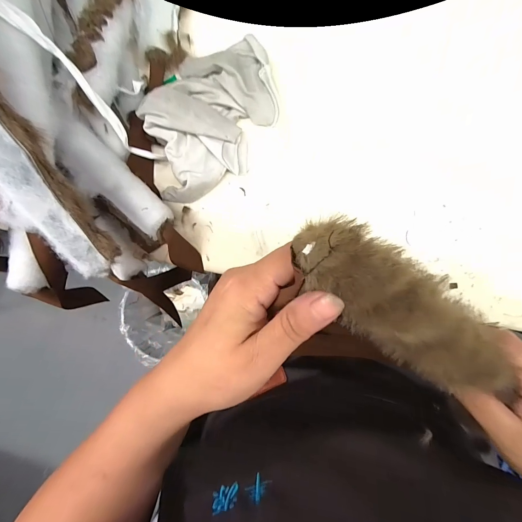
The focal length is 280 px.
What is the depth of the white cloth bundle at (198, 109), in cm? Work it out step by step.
Opposite edges: (143, 129), (272, 80)
True size ≈ 12.8 cm
Size in pixels = √((272 − 143)² + (129 − 80)²) = 138 px
Depth = focal length × true size ÷ size in pixels = 280 × 12.8 ÷ 138 = 26.0 cm
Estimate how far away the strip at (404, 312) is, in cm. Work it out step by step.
Opposite edges: (300, 230), (515, 400)
True size ≈ 15.2 cm
Size in pixels = √((515 − 300)² + (400 − 230)²) = 274 px
Depth = focal length × true size ÷ size in pixels = 280 × 15.2 ÷ 274 = 15.5 cm
